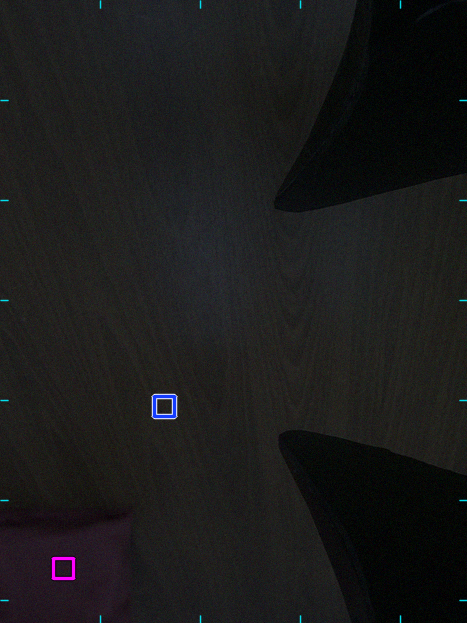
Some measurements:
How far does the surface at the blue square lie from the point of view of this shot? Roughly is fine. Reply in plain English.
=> 32 centimetres from the camera.
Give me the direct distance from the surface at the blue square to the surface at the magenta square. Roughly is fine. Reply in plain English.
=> Best guess: 22 centimetres.
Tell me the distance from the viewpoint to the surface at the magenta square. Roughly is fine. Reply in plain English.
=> About 38 centimetres.
